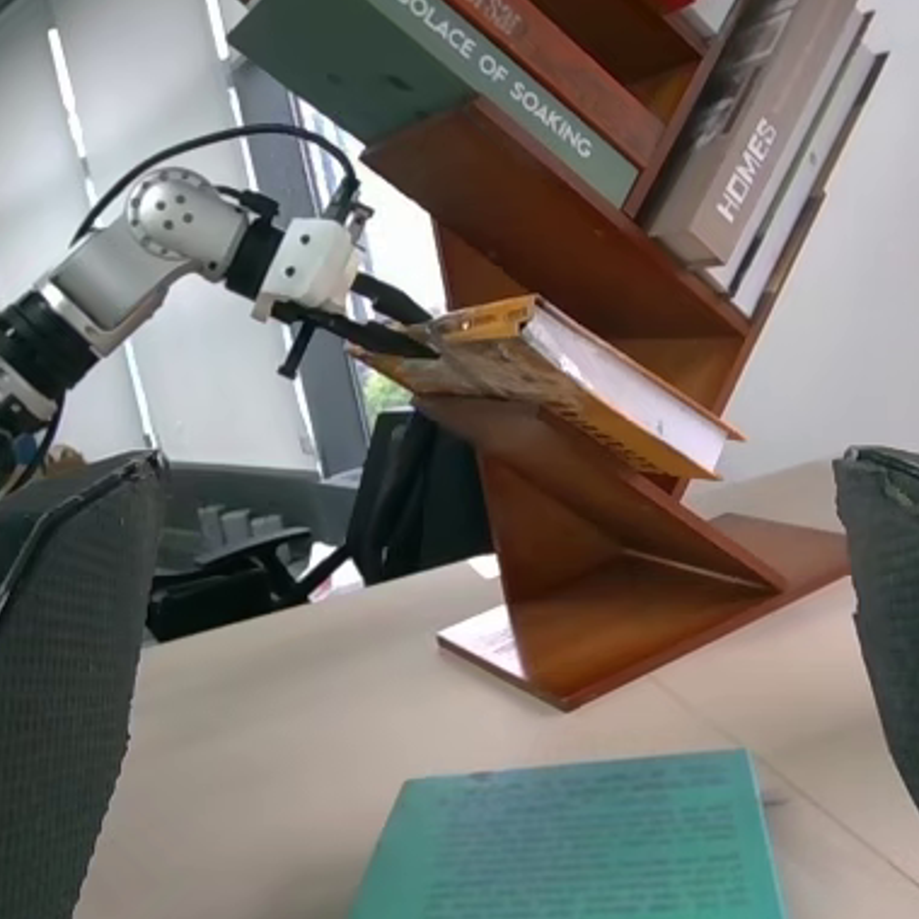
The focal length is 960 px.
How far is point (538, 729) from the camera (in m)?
0.492
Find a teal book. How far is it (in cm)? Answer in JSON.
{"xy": [605, 859], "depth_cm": 33.0}
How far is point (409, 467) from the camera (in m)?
1.091
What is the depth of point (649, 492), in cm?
54.8
